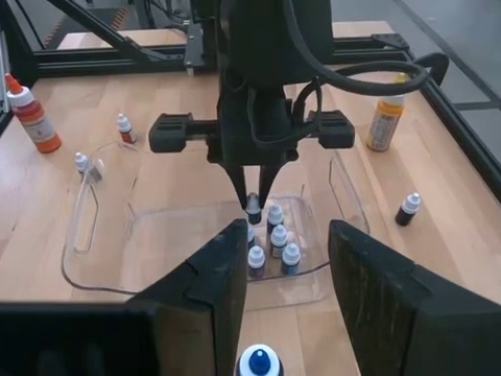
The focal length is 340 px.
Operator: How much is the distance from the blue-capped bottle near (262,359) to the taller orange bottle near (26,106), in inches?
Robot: around 17.4 in
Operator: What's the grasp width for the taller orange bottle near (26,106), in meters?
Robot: around 0.033 m
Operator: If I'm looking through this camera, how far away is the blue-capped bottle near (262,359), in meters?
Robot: around 0.229 m
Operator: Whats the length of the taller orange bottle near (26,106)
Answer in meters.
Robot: around 0.116 m
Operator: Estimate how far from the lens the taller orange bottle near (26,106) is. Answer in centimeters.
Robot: around 44.8 cm
